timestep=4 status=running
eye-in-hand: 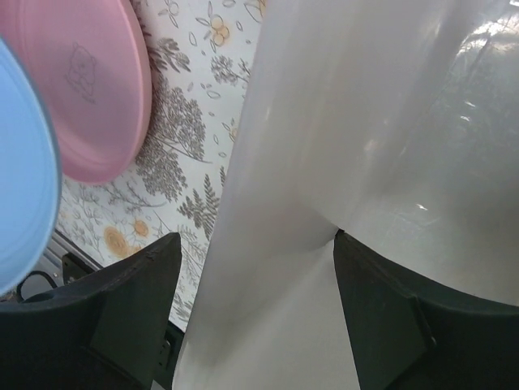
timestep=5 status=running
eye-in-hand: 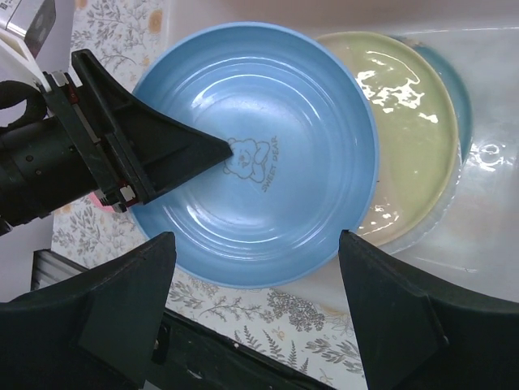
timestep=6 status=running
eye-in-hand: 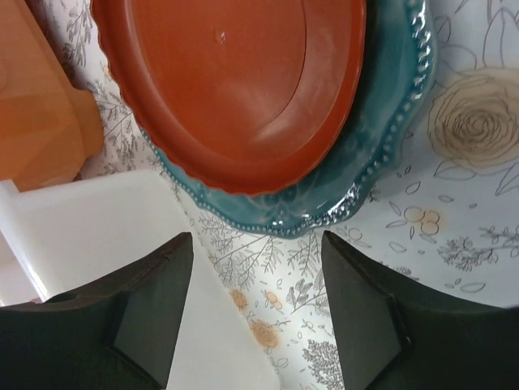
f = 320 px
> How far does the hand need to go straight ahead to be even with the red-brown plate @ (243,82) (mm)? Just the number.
79
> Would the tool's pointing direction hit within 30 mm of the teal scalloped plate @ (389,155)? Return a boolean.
false
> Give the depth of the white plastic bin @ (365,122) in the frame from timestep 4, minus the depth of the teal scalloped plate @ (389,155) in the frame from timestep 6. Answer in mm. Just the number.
27
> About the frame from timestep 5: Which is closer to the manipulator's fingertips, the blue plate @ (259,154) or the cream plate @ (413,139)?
blue plate
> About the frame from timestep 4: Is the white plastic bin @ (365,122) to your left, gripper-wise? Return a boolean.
false
